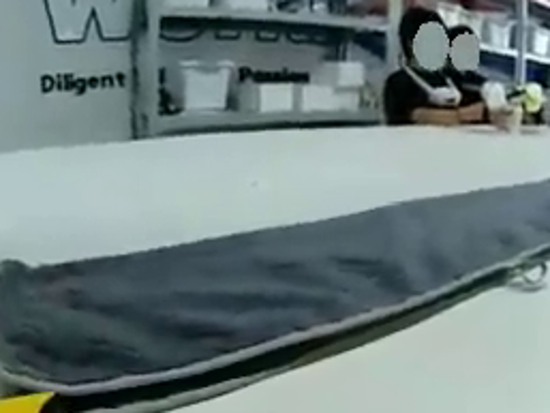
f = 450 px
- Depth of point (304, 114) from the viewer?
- 2.56 meters.
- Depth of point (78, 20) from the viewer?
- 2.39 meters.
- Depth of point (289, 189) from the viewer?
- 0.62 meters.
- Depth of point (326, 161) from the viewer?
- 0.82 meters.
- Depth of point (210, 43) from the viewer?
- 2.81 meters.
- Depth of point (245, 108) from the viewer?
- 2.68 meters.
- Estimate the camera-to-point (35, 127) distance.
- 2.43 meters.
